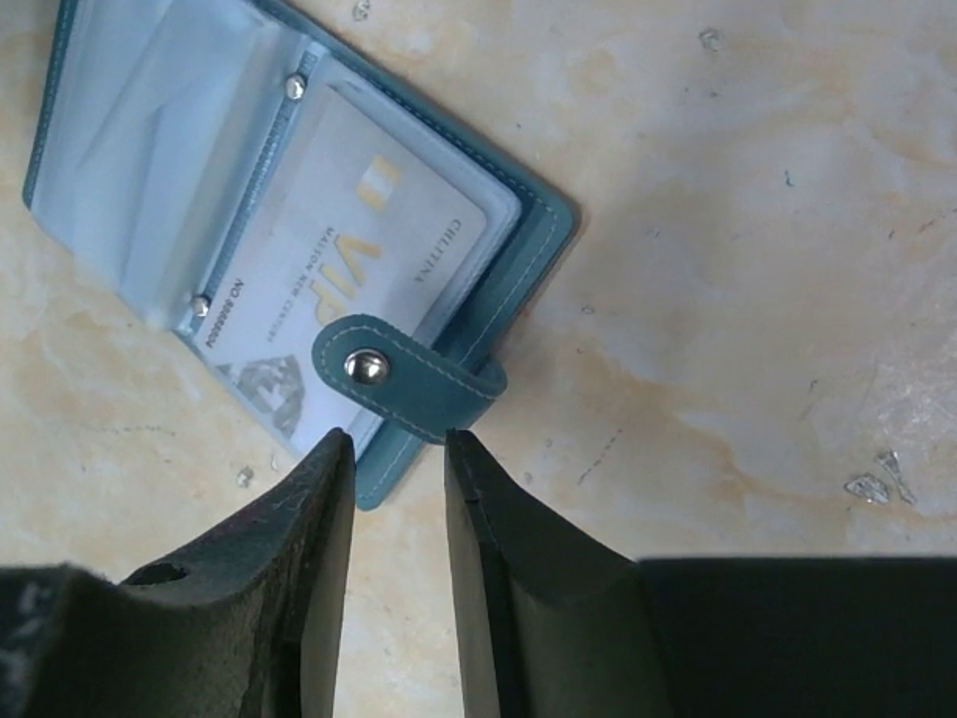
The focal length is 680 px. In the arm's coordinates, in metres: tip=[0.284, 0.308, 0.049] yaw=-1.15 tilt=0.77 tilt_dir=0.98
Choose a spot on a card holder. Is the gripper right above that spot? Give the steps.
Card holder: at (301, 221)
Where the gripper would land: (408, 435)
Offset right in the picture ~ -0.039 m
Offset up in the picture ~ 0.046 m
Picture right, in the arm's axes = (cos(yaw), sin(yaw)) = (cos(-1.15), sin(-1.15)) = (0.408, -0.913)
Picture up, in the arm's axes = (-sin(yaw), cos(yaw)) = (0.913, 0.408)
Move = offset right * picture right + offset up * picture up = -0.039 * (0.408, -0.913) + 0.046 * (0.913, 0.408) = (0.026, 0.054) m
Goal = tip + move = (0.284, 0.308) + (0.026, 0.054) = (0.310, 0.362) m
Distance to move = sqrt(0.026**2 + 0.054**2) = 0.060 m
Lined up (within 0.02 m)? 0.060 >= 0.02, so no
